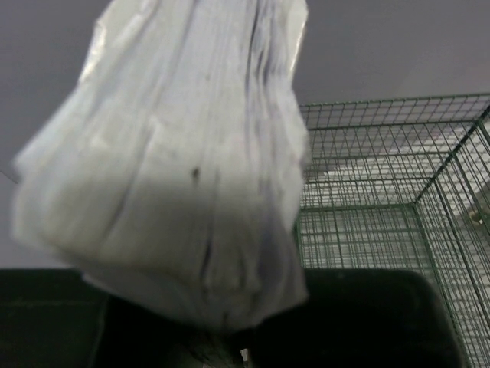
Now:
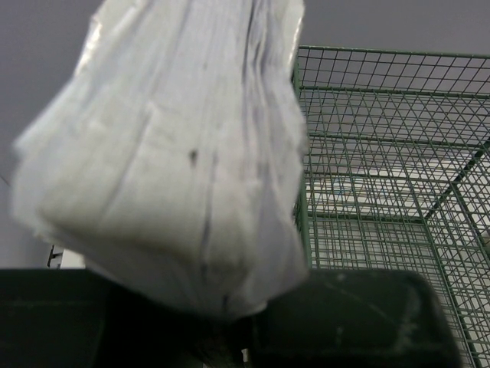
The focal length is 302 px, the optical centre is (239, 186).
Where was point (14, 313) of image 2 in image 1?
on the gripper
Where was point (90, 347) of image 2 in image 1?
on the gripper
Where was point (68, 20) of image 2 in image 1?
hidden
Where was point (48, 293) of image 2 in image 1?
on the gripper
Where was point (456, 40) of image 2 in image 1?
[428, 55]
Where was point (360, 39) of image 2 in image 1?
[342, 72]
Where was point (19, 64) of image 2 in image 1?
hidden
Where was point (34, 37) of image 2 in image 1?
hidden
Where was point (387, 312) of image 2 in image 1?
on the gripper
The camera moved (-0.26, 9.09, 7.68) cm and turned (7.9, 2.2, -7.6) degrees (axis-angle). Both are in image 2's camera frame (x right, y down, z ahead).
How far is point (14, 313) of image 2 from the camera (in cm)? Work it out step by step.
Same point in image 1: it moves with the camera, so can't triangulate
Estimated depth ~ 3.1 cm
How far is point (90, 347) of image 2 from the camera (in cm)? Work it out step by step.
Same point in image 1: it moves with the camera, so can't triangulate
Estimated depth ~ 4.3 cm
